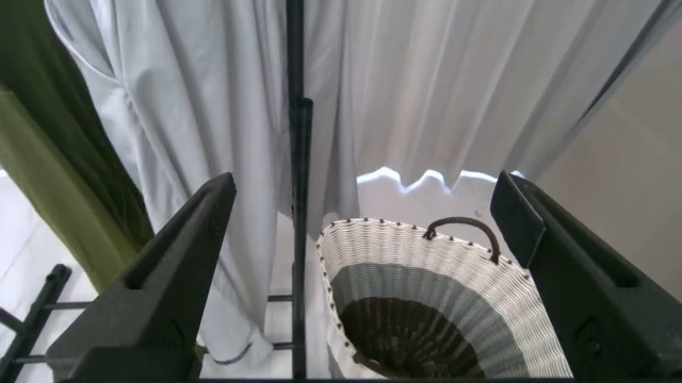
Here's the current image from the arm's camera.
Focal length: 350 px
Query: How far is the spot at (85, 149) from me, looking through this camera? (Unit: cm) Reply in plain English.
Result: Measured from the camera, the spot at (85, 149) is 46.8 centimetres away.
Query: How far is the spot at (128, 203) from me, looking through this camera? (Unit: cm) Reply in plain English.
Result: Measured from the camera, the spot at (128, 203) is 55.7 centimetres away.
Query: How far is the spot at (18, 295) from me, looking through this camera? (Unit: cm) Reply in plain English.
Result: Measured from the camera, the spot at (18, 295) is 99.1 centimetres away.
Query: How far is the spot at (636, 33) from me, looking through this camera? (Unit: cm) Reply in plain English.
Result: Measured from the camera, the spot at (636, 33) is 110.4 centimetres away.
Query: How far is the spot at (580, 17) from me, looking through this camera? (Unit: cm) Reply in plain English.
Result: Measured from the camera, the spot at (580, 17) is 103.5 centimetres away.
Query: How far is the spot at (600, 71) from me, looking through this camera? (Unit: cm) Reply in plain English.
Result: Measured from the camera, the spot at (600, 71) is 119.1 centimetres away.
